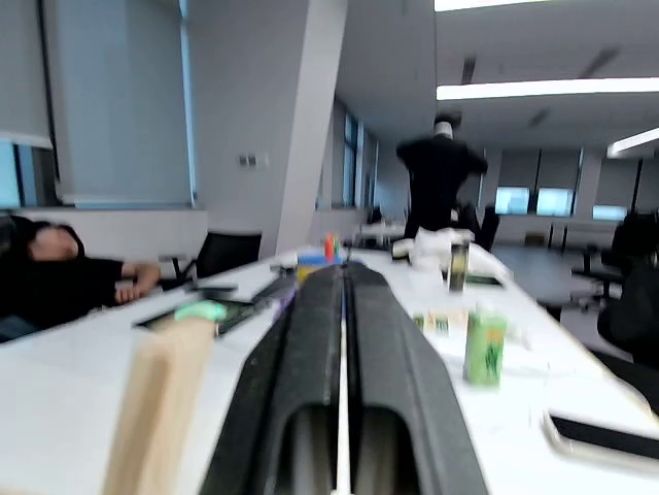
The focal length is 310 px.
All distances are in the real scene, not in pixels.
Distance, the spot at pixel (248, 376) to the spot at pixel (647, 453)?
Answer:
Roughly 550 millimetres.
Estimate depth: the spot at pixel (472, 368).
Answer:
Roughly 535 millimetres.
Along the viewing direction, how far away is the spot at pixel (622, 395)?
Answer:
Roughly 516 millimetres.
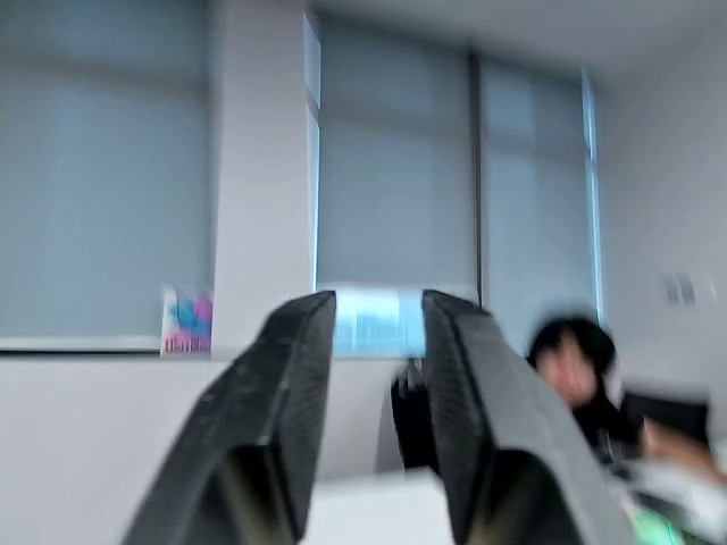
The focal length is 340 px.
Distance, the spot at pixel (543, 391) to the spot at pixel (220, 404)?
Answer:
Roughly 58 millimetres.
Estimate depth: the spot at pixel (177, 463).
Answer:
Roughly 53 millimetres.
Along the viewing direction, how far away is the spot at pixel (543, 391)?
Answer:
Roughly 63 millimetres.
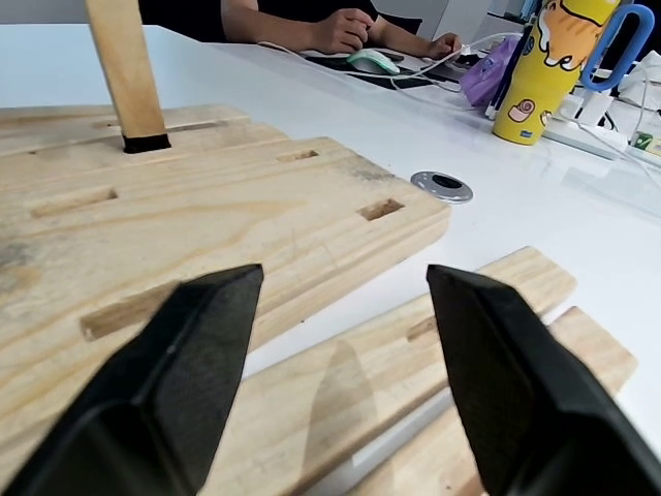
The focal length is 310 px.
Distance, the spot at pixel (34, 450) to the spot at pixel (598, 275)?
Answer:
Roughly 296 millimetres.
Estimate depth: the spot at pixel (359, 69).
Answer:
Roughly 695 millimetres.
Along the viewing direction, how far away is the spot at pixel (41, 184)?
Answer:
Roughly 164 millimetres.
